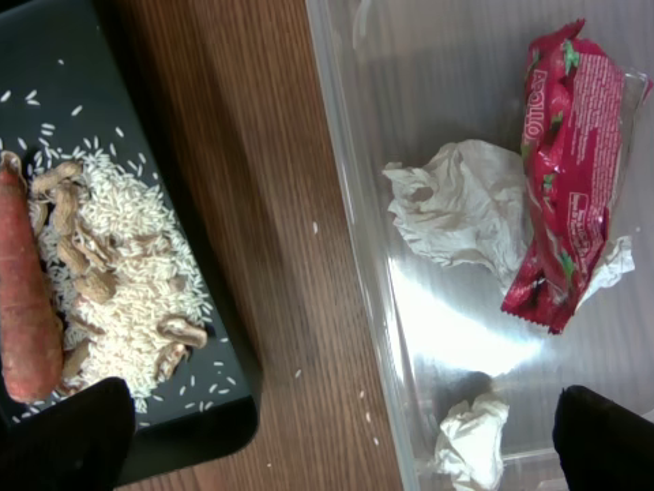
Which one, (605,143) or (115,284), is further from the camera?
(115,284)

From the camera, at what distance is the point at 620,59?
0.223 metres

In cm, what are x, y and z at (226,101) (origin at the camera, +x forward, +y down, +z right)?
(24.3, -7.8, -5.4)

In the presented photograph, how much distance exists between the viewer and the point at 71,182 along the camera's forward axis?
25.0 cm

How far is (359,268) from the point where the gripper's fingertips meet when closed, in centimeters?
16.1

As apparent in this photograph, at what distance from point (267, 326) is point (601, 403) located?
8.06 inches

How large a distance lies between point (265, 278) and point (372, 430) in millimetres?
115

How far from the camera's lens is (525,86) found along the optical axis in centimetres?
20.9

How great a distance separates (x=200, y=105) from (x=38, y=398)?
0.606ft

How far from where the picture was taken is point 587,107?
0.188m

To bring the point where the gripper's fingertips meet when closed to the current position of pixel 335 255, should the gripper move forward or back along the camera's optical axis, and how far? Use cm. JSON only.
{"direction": "forward", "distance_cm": 15.9}

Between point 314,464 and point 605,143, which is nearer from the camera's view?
point 605,143

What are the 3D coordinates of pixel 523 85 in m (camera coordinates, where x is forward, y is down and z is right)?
(0.228, -0.084, 0.104)

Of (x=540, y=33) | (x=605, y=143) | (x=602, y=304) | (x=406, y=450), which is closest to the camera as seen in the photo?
(x=605, y=143)

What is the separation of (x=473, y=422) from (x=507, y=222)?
11.1cm

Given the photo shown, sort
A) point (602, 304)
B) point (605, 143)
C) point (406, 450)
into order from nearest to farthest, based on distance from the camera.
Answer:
point (605, 143) < point (602, 304) < point (406, 450)

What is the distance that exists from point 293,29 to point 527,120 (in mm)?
129

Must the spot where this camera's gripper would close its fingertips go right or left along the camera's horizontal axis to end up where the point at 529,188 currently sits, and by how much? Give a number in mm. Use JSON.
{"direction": "right", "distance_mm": 89}

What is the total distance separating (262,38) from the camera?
0.236m

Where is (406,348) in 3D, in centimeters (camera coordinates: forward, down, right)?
(26.0, 6.1, 4.7)

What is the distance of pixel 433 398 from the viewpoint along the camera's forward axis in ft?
0.865

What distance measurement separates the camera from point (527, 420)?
26.2cm

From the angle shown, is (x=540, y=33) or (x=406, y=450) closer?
(x=540, y=33)

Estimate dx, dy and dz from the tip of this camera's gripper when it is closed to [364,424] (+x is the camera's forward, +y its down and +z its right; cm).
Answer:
(17.7, 7.7, 2.0)

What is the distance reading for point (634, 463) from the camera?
0.068m

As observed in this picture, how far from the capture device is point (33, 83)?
0.246 metres

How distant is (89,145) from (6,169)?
46 mm
